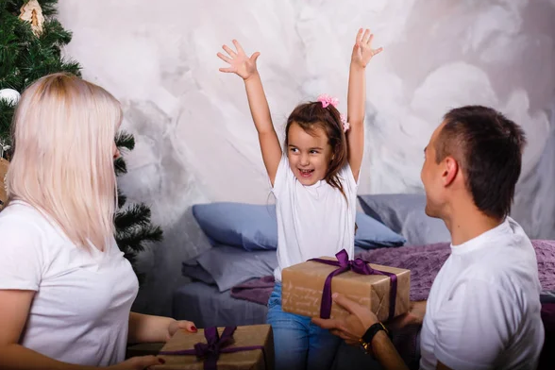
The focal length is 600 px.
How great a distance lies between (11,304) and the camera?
117 centimetres

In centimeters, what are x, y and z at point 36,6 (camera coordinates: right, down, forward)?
(-107, -79, 265)

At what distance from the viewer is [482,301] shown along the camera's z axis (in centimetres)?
108

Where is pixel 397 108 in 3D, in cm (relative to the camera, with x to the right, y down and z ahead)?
(80, -51, 395)

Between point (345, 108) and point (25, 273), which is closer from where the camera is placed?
point (25, 273)

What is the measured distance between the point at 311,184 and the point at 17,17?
4.78 feet

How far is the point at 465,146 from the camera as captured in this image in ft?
3.90

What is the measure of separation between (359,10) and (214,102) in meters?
1.14

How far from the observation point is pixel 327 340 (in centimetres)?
185

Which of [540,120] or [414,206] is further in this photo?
[540,120]

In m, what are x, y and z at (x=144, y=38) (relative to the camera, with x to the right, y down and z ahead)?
(-0.72, -0.80, 3.26)

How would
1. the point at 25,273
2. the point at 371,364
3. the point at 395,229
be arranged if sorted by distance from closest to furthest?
the point at 25,273
the point at 371,364
the point at 395,229

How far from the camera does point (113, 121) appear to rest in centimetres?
139

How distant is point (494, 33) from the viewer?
4.22m

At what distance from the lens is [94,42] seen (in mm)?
3174

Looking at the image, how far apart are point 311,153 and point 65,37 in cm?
142

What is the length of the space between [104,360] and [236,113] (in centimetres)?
225

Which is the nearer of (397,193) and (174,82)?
(174,82)

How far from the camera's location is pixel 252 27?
11.5 feet

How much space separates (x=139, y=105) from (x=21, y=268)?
2188 millimetres

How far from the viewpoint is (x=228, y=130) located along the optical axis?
347cm

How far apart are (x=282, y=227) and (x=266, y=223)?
1.02m

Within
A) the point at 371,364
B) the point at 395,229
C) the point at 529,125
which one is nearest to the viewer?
the point at 371,364
